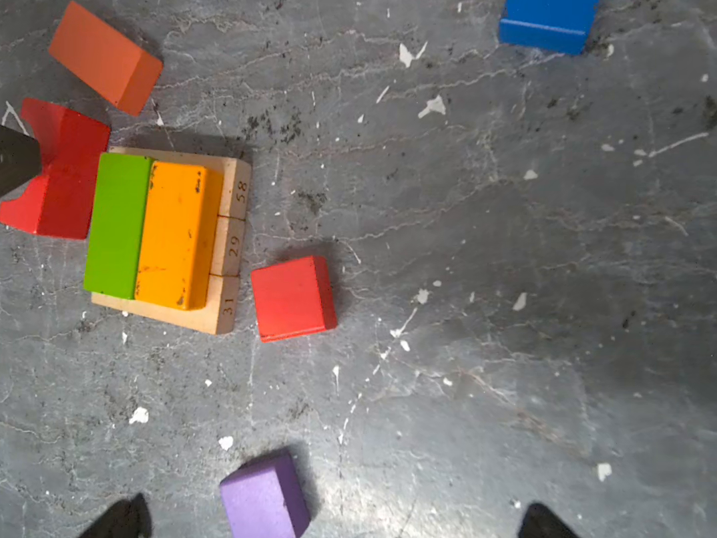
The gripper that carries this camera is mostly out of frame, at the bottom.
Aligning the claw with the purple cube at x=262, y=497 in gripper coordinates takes 27 mm to the left and 78 mm down.
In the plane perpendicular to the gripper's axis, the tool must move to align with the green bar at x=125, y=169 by 90 mm to the left and 33 mm up.
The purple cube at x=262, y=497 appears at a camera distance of 188 mm.
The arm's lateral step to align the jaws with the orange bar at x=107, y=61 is 109 mm to the left.
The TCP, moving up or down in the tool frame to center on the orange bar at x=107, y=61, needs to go 73 mm up.
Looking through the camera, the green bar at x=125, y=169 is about 202 mm away.
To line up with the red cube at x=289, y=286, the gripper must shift left.
